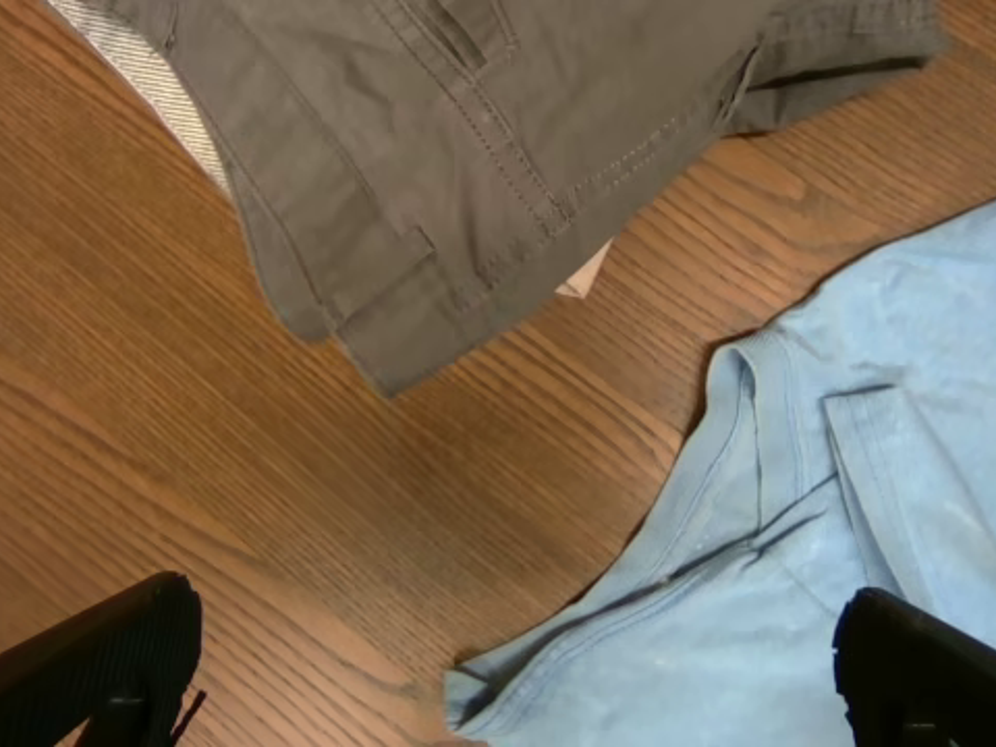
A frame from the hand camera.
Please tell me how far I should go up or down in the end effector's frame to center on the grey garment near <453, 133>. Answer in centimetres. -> Up by 4.4 cm.
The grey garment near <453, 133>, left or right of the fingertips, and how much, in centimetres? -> Left by 2.4 cm.
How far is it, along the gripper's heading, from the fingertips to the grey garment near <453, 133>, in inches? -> ~7.1 in.
